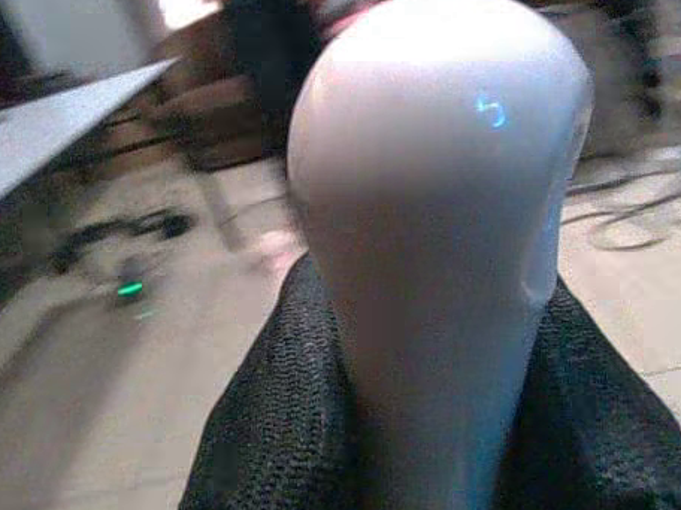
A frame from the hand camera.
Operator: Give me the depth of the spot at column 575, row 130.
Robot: ~6.1 centimeters.
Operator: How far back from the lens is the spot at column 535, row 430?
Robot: ~6.9 centimeters.
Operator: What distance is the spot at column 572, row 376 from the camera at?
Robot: ~6.6 centimeters.
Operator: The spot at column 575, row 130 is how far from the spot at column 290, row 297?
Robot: ~3.6 centimeters.
